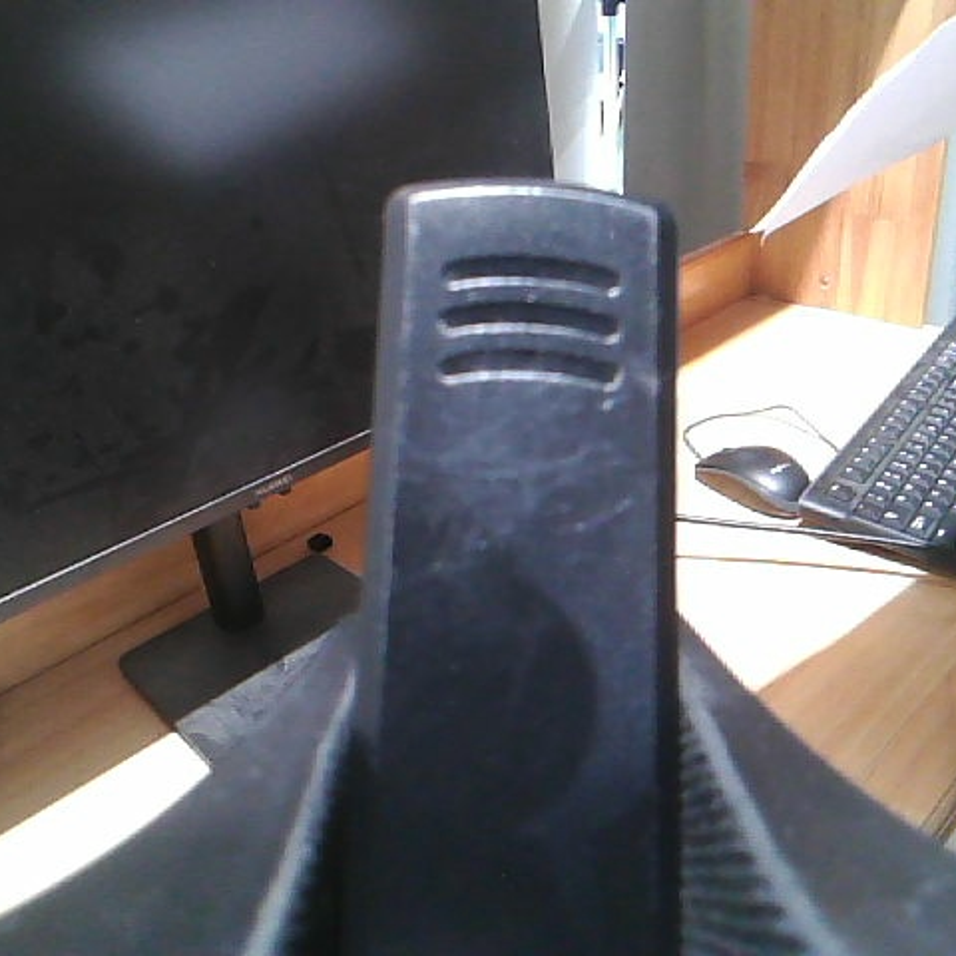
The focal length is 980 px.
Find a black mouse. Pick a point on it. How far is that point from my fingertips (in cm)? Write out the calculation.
Where the fingertips would meet: at (504, 686), depth: about 12.0 cm
Black mouse: at (757, 477), depth: about 80.4 cm
Ahead = object depth - fingertip depth = 80.4 - 12.0 = 68.4 cm
Right of the fingertips: about 20.9 cm
Down from the fingertips: about 0.0 cm
Distance = sqrt(ahead^2 + right^2 + down^2) = sqrt(68.4^2 + 20.9^2 + 0.0^2) = 71.5 cm
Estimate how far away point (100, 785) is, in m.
0.615
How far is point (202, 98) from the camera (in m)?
0.506
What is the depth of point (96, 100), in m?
0.472
